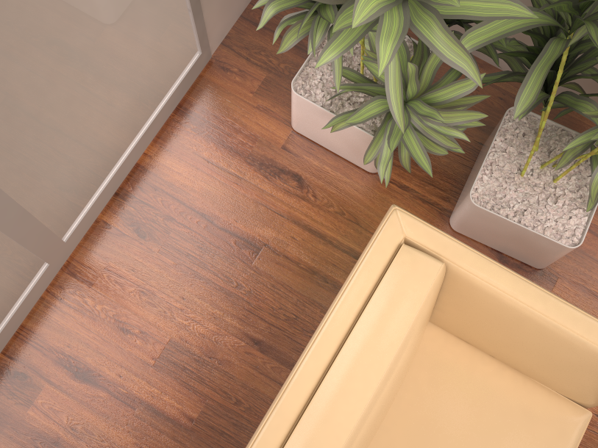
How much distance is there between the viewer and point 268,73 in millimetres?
2775

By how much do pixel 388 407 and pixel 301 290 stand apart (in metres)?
0.83

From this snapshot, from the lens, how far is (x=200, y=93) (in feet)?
8.99

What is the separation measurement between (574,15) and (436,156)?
1.13 meters

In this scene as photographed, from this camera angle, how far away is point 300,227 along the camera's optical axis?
257cm

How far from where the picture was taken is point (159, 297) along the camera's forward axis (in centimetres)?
247

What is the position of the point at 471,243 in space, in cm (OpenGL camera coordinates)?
(68, -8, -256)

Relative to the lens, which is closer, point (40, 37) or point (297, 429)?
point (297, 429)

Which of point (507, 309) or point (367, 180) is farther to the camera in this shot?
point (367, 180)

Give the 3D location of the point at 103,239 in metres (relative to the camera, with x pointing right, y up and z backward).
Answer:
(-0.76, -0.06, -2.54)

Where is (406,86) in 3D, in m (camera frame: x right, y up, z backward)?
(0.34, 0.44, -2.11)

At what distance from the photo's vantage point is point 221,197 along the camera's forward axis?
2601 mm

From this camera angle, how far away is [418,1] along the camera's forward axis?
4.88ft

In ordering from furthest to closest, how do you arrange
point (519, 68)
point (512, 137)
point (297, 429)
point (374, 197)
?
point (374, 197) > point (512, 137) > point (519, 68) > point (297, 429)

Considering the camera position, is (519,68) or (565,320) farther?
(519,68)

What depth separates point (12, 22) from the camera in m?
1.61

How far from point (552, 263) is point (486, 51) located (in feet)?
2.71

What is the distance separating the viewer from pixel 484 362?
2.02 meters

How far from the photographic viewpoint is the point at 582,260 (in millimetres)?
2541

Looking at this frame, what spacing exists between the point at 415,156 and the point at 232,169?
2.71ft

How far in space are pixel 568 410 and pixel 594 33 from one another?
3.68 feet

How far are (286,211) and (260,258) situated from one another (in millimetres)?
217

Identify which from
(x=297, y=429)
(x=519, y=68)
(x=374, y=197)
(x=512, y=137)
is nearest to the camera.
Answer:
(x=297, y=429)
